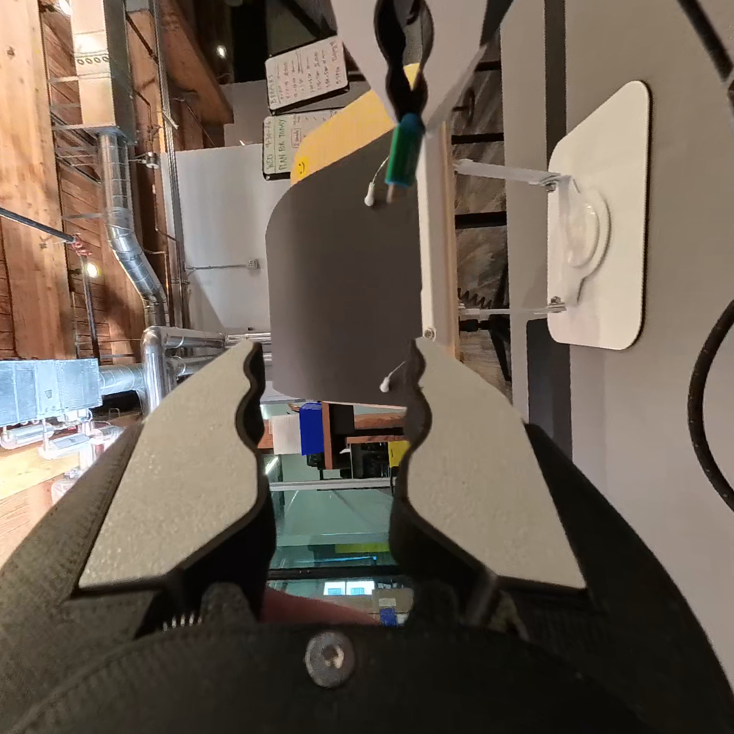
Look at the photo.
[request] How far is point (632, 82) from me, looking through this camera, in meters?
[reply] About 0.366 m
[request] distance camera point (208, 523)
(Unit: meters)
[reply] About 0.066 m
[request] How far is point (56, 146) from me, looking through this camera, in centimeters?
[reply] About 331.2 cm
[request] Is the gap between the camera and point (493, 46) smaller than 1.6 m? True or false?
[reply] False
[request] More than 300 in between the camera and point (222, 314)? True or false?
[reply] False
